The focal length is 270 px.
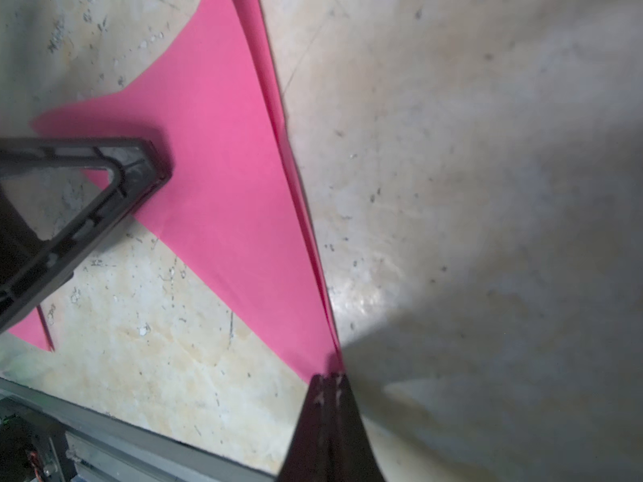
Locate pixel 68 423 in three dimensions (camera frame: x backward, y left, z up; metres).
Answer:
(-0.247, 0.228, -0.153)

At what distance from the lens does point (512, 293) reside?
0.065 metres

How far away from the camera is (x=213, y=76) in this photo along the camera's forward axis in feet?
0.302

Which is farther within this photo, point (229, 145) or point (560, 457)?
point (229, 145)

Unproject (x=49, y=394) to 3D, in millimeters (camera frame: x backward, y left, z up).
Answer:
(-266, 264, -139)

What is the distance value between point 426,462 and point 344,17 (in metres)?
0.124

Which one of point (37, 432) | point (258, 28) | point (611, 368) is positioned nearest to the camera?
point (611, 368)

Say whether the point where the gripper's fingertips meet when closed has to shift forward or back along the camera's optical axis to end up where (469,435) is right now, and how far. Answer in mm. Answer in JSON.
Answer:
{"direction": "back", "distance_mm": 19}

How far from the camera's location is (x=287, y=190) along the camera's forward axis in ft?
0.289

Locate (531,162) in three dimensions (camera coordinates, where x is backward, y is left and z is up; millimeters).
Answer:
(-58, -46, 16)

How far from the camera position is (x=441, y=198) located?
0.068 metres

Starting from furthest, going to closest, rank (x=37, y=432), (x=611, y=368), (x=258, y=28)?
(x=37, y=432)
(x=258, y=28)
(x=611, y=368)

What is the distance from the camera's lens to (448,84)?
6.2 cm

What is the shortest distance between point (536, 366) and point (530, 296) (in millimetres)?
17

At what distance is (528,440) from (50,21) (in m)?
0.248

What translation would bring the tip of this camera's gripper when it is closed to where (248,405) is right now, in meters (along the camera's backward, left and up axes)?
(-0.026, 0.033, -0.020)

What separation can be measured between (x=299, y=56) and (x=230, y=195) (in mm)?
49

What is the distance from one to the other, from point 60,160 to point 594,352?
0.160m

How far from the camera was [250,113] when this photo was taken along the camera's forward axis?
3.46 inches

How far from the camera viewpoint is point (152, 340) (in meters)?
0.152

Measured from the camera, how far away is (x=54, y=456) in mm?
253

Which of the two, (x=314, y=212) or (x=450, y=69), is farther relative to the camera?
(x=314, y=212)

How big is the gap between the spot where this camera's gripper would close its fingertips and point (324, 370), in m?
0.006

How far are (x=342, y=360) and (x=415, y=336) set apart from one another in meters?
0.027

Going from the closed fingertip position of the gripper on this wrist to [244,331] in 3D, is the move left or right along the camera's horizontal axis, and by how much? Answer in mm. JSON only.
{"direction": "left", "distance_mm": 32}

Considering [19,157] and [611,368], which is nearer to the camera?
[611,368]

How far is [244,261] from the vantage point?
10.4cm
